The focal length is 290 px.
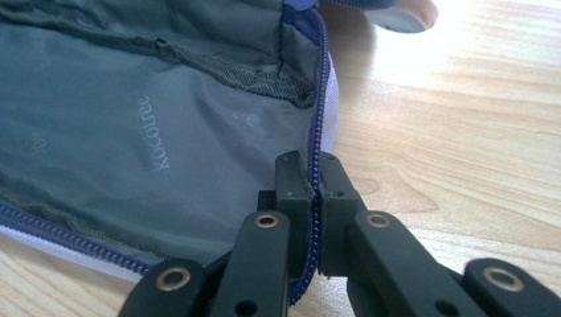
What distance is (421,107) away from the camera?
14.9 cm

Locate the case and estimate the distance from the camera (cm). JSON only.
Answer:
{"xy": [159, 119], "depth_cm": 11.6}

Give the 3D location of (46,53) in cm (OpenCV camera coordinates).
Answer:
(-12.1, -5.4, 14.8)

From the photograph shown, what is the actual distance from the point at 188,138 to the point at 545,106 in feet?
0.59

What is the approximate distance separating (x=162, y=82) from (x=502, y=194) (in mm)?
160

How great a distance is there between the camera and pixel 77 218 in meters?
0.09

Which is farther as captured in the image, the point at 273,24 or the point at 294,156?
the point at 273,24

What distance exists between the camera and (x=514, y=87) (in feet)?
0.51

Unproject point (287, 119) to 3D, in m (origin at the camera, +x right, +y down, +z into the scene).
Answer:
(0.003, -0.015, 0.115)

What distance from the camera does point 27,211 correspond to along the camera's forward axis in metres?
0.09

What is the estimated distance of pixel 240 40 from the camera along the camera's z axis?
129 mm

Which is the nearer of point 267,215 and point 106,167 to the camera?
point 267,215

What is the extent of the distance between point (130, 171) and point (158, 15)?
0.297 ft

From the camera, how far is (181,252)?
87 millimetres

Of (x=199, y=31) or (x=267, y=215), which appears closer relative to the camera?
(x=267, y=215)

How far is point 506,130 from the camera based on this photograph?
0.467 feet

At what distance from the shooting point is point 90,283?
10.7 cm

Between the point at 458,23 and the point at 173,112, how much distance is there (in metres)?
0.18
